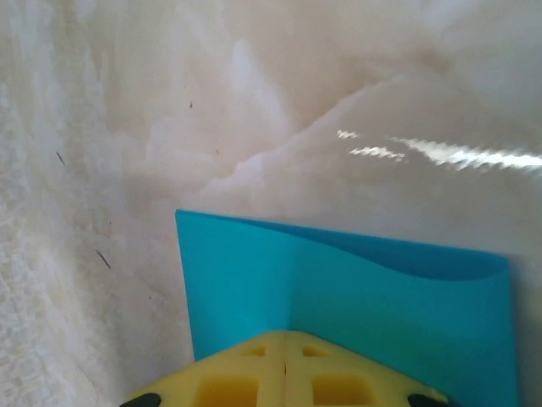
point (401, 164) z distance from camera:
7.0 cm
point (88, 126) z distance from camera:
16.0 cm
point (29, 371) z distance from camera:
32.0 cm
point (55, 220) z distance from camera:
20.6 cm
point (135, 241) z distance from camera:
14.8 cm
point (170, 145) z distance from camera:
12.1 cm
